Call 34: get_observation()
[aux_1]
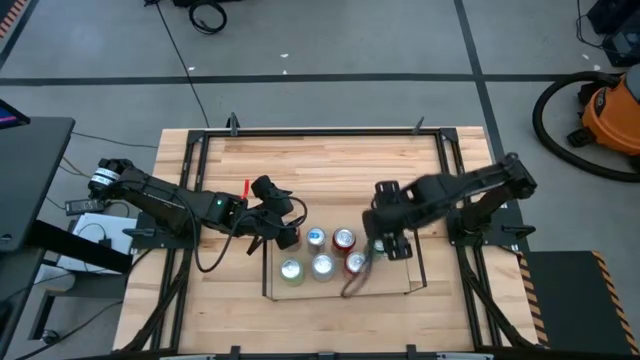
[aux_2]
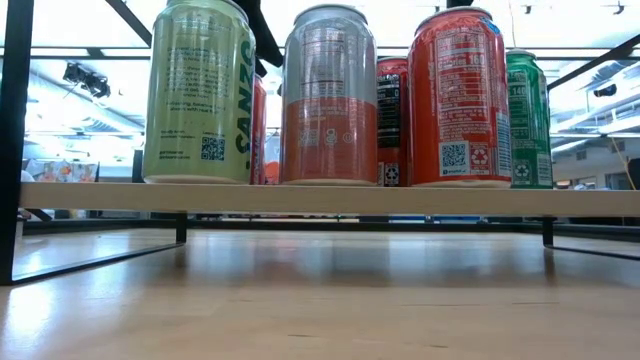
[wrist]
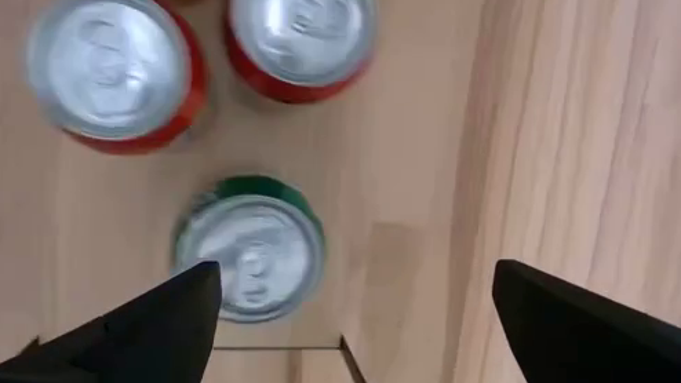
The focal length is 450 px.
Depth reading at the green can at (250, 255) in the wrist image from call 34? 17.1 centimeters
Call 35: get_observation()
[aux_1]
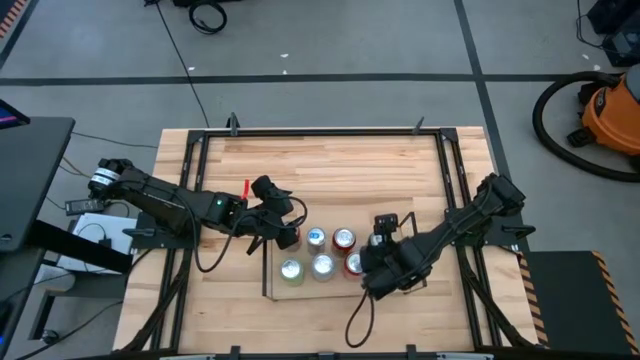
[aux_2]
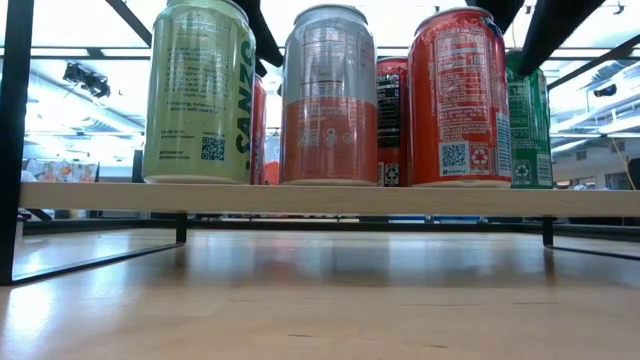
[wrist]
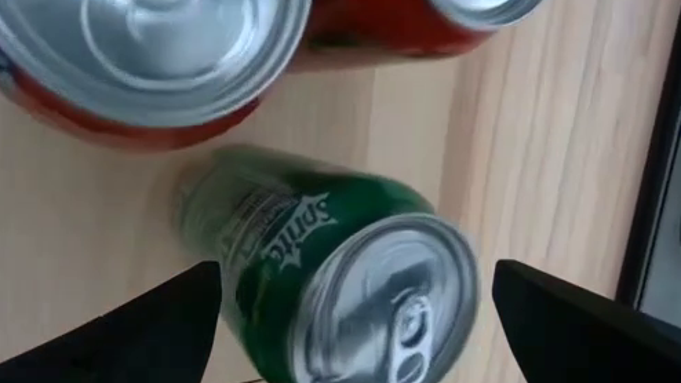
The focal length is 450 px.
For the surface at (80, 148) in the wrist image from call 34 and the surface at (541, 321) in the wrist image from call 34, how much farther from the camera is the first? 21.6 centimeters
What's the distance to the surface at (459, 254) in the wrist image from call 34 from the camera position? 37.9 centimeters
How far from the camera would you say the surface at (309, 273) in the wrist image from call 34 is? 17.8 centimeters
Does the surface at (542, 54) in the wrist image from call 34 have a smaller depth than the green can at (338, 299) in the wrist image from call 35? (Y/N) N
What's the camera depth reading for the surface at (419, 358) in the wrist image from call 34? 38.1 centimeters
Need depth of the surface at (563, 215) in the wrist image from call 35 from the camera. 41.7 centimeters
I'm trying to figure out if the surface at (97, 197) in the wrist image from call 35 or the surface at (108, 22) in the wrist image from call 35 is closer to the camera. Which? The surface at (108, 22) in the wrist image from call 35
